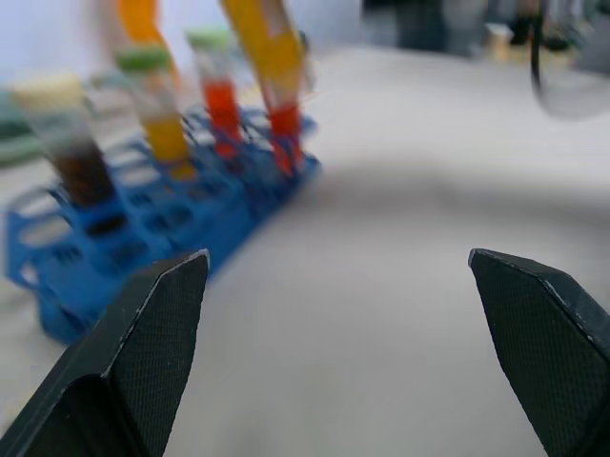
How far into the scene is the rack at <124, 239>, counting from the camera, in centimetres?
=> About 20.9 centimeters.
Compare the depth of the spot at <254, 47> and the spot at <322, 176>. Which is farther?
=> The spot at <322, 176>.
How much more distant than the yellow tube at <266, 49> is the spot at <413, 192>, in centimetres?
=> About 9.6 centimeters.
